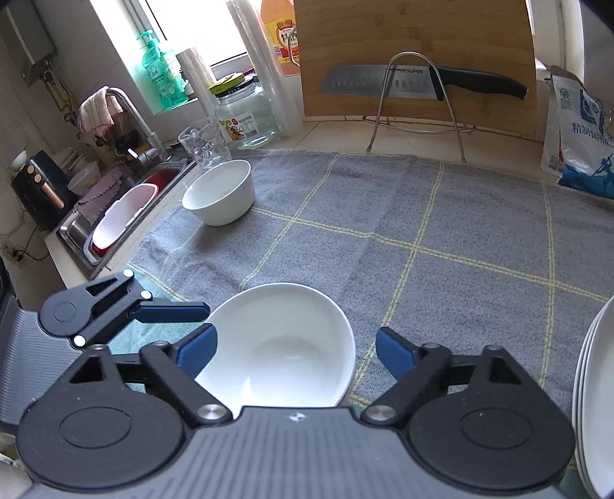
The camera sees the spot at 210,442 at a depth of 45 mm.
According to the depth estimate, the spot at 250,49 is 389 mm from the camera.
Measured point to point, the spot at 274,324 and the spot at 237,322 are 24 mm apart.
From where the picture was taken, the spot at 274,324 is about 178 mm away.
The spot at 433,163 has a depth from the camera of 337 mm.
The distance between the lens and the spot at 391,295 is 246 mm.
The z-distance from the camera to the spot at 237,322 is 178 mm.
